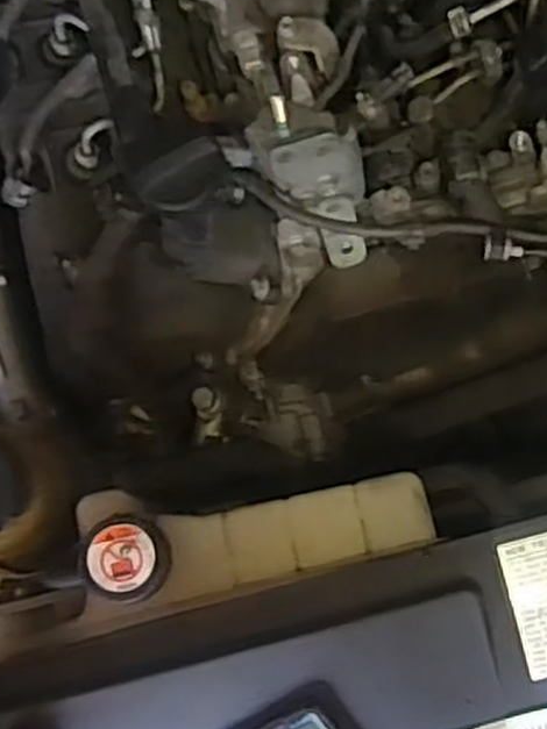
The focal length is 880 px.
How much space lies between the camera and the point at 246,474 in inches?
27.67

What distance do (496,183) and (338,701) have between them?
1.316ft

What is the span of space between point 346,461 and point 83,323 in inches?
8.76

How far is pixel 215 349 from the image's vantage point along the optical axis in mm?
669

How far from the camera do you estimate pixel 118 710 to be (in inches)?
19.13

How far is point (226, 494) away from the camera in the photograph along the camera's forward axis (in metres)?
0.70

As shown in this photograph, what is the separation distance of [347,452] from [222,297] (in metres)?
0.17

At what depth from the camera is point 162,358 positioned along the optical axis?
0.67 meters

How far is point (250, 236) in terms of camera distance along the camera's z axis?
620mm

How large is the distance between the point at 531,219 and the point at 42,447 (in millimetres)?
377

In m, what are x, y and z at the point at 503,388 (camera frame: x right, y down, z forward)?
(0.210, 0.023, 0.788)

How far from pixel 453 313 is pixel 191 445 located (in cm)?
22.6

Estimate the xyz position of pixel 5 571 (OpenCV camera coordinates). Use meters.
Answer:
(-0.178, 0.142, 0.620)

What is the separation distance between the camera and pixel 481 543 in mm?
478

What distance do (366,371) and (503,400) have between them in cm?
13.0

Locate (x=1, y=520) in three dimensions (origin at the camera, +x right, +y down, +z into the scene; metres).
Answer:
(-0.154, 0.093, 0.535)

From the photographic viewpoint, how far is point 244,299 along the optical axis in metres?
0.64

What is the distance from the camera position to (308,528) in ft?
1.69
